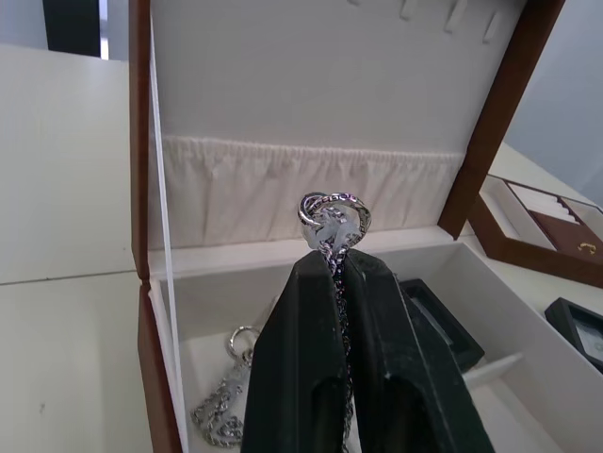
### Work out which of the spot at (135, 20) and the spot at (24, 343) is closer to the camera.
the spot at (135, 20)

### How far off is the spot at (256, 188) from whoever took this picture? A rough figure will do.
about 0.20 m

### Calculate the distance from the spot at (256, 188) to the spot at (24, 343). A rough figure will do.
about 0.14 m

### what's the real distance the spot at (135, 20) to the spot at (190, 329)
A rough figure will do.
about 0.14 m

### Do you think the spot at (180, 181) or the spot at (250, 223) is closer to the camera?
the spot at (180, 181)

